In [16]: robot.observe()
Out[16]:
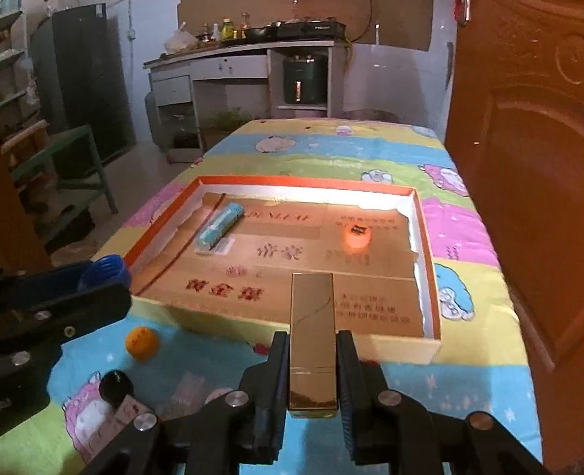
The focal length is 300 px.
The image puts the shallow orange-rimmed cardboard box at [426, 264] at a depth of 0.259 metres.
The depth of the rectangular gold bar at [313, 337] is 0.110 metres.
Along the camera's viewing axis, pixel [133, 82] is 2.229 metres out.
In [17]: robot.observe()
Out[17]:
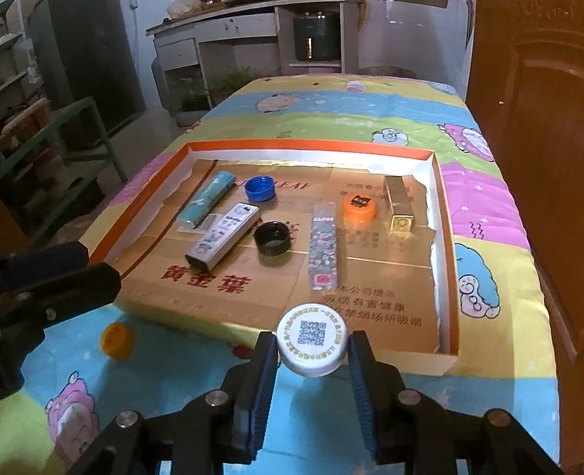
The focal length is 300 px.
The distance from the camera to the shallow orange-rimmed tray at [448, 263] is 0.194 metres.
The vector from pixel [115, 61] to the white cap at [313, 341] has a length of 2.964 metres.
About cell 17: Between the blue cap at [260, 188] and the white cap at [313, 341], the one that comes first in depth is the white cap.
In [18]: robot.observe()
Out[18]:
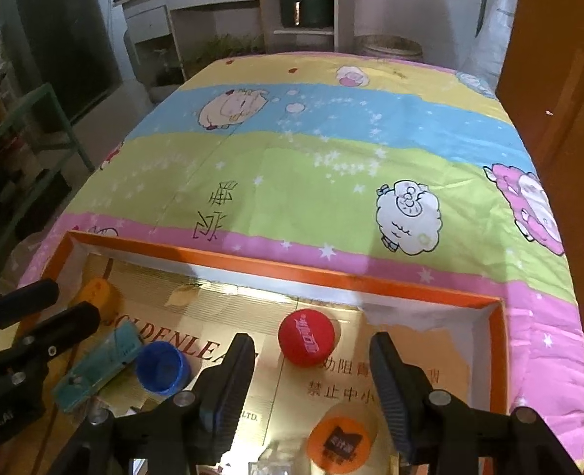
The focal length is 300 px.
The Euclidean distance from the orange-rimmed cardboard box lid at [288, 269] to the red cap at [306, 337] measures 0.036 metres.
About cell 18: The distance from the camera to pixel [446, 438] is 0.054 metres.
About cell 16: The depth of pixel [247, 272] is 0.290 metres.
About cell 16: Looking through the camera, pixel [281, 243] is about 0.327 metres away.
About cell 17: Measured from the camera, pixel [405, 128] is 0.396 metres away.
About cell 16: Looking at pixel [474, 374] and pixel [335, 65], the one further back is pixel [335, 65].
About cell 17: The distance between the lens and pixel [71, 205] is 1.269 metres.
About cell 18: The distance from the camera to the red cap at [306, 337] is 0.146 metres.
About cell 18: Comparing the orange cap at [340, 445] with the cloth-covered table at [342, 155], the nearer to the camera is the orange cap.
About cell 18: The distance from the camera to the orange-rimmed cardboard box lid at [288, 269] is 0.154 metres.
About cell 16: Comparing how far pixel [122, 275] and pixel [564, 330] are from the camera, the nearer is pixel [122, 275].
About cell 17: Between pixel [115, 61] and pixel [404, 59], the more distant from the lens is pixel [115, 61].
